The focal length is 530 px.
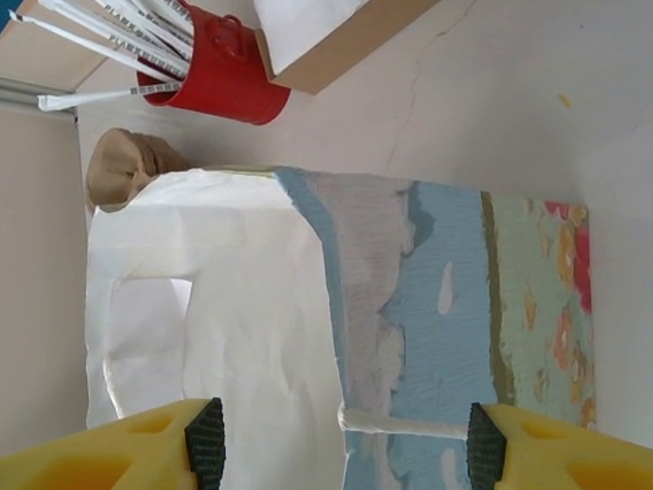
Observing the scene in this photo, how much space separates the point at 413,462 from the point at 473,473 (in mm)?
115

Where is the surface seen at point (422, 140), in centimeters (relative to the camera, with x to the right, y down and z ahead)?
(7.7, -8.4, 41.9)

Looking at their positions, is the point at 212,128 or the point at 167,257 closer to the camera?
the point at 167,257

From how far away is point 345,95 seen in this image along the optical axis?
18.68 inches

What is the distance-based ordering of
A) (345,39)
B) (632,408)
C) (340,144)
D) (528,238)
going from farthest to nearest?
1. (340,144)
2. (345,39)
3. (632,408)
4. (528,238)

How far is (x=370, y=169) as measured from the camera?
455 millimetres

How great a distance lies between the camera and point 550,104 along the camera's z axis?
350mm

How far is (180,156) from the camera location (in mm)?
592

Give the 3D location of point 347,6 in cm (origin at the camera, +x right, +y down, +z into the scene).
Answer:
(1.7, -18.8, 41.1)

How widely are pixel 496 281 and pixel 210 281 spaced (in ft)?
0.443

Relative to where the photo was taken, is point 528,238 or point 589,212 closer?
point 528,238

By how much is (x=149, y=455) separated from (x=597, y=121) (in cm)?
34.3

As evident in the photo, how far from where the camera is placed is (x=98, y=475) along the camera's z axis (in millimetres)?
73

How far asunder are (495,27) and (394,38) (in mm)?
91

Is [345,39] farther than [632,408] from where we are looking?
Yes

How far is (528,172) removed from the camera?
1.182 feet

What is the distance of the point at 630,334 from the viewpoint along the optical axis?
1.043 ft

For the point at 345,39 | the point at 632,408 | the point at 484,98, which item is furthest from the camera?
the point at 345,39

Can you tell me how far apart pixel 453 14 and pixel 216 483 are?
396mm

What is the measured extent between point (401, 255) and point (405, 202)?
0.79 inches

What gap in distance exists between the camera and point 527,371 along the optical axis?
252mm

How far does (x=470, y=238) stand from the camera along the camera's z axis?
0.218 meters

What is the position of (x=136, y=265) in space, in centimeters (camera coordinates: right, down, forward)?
(-8.2, 0.9, 23.0)
